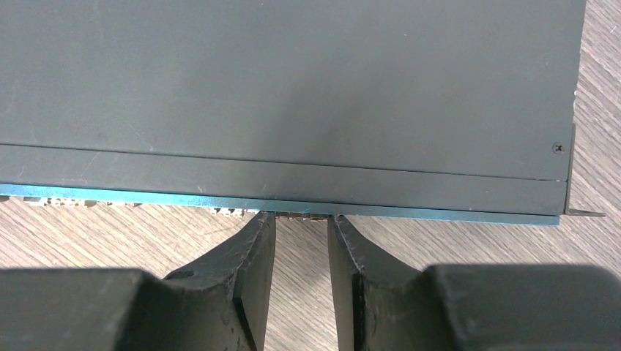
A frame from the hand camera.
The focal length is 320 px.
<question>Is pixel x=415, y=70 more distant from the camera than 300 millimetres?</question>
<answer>No.</answer>
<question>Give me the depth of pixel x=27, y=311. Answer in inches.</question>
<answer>Around 1.2 inches.</answer>
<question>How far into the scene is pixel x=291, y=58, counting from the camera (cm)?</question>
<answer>Around 13.0 centimetres.</answer>
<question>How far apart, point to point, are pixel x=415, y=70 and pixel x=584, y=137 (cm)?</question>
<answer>Around 12.8 centimetres.</answer>
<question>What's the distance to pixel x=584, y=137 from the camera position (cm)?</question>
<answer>Around 18.3 centimetres.</answer>
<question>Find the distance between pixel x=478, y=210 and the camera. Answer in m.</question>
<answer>Around 0.137 metres.</answer>
